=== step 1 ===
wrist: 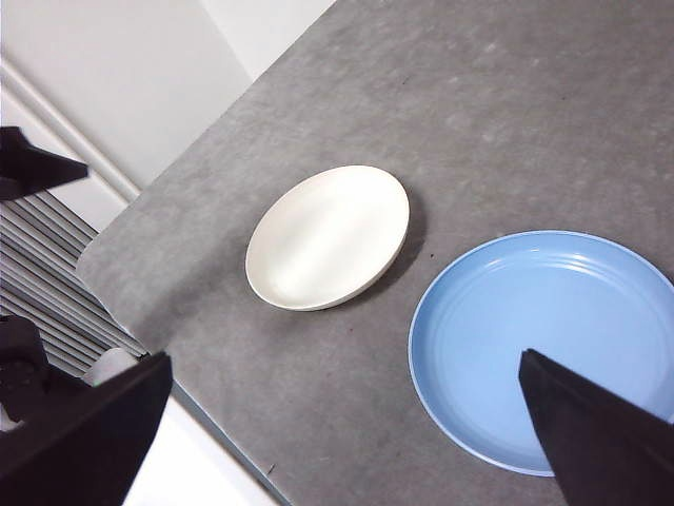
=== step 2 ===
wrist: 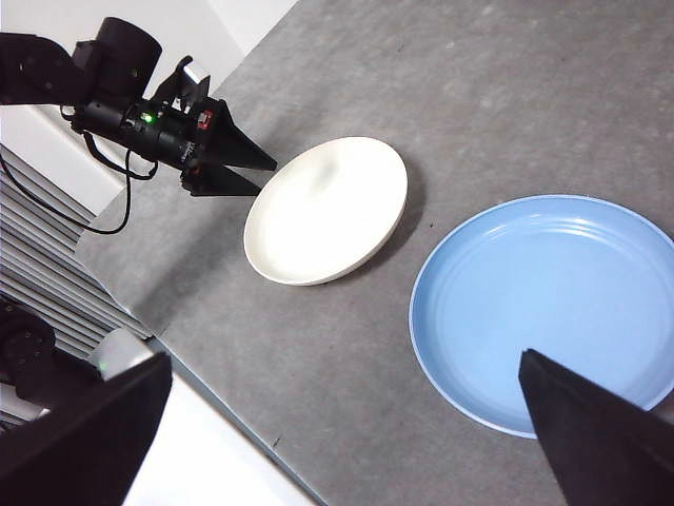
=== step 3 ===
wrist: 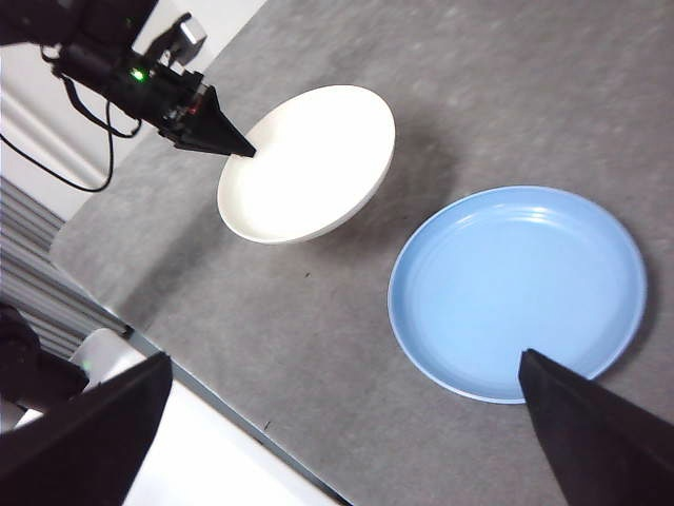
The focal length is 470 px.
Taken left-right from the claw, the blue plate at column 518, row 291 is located 14.6cm to the right.
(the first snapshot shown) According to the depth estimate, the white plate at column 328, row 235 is 55.0cm from the camera.
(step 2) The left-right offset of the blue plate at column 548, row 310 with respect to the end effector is 15.6cm to the right.
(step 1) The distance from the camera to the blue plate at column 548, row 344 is 37.1cm.
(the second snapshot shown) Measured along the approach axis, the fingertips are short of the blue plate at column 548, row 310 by 22.2cm.
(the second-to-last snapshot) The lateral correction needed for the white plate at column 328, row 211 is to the left.
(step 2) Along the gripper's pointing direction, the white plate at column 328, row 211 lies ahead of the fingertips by 41.6cm.
